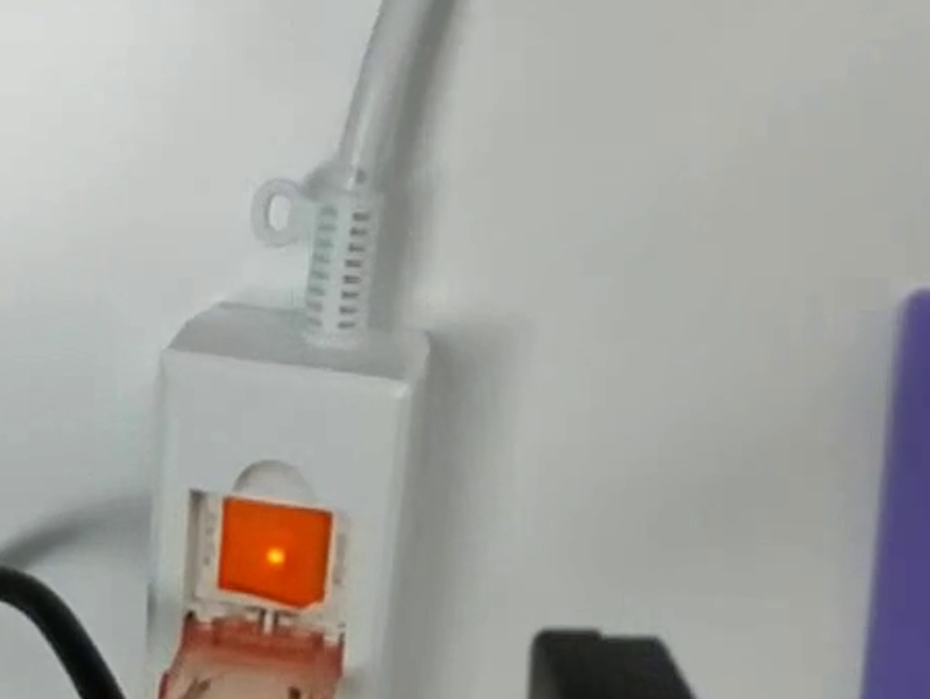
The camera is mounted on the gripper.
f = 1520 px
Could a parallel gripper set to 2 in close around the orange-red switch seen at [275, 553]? yes
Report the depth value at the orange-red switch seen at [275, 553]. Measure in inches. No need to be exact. Maybe 11 in.
